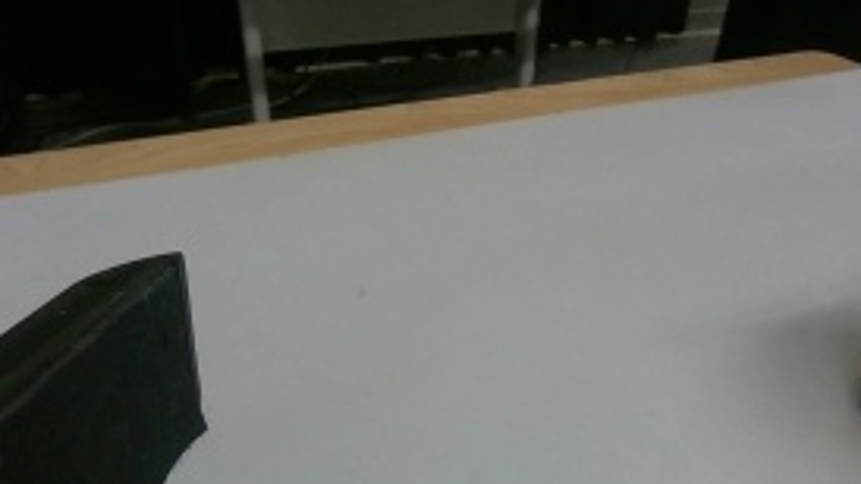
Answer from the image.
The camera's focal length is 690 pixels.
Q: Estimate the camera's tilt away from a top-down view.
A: 56 deg.
